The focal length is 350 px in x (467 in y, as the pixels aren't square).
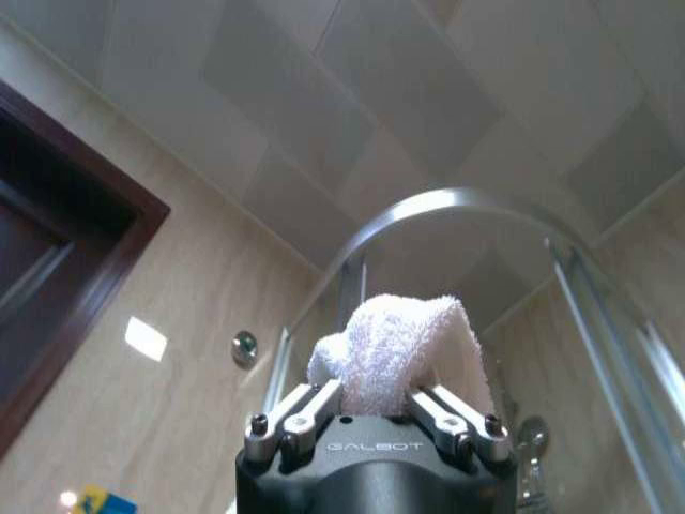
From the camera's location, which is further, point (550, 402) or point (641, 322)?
point (550, 402)

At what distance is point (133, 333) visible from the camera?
0.992m

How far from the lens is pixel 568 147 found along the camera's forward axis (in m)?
1.205

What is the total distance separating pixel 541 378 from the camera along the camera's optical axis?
1323 millimetres

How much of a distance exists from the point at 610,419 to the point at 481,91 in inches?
34.52

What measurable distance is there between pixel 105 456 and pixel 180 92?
0.937 metres

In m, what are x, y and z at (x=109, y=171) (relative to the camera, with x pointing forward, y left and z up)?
(1.178, 0.810, 0.234)

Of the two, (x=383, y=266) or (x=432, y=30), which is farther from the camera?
(x=383, y=266)

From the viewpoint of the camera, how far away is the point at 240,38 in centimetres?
116.1

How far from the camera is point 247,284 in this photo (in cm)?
132.4

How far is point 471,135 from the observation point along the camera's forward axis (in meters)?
1.225

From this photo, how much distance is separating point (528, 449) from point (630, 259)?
623 mm

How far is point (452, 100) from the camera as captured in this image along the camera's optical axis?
1.179m

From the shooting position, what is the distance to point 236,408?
1.075m

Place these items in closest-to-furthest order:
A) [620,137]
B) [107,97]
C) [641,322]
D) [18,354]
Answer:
[18,354], [641,322], [620,137], [107,97]

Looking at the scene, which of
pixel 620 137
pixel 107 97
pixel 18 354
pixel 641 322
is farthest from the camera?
pixel 107 97

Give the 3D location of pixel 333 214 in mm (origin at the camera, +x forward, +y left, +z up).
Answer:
(1440, 56, 151)

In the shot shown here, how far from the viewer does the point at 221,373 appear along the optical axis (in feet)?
3.601

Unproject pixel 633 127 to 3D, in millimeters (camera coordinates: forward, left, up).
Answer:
(1151, -949, 337)

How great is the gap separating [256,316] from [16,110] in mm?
896

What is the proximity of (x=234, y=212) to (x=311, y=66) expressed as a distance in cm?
56.4

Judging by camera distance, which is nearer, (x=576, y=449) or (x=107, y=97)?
(x=576, y=449)

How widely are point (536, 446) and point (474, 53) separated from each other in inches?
39.91
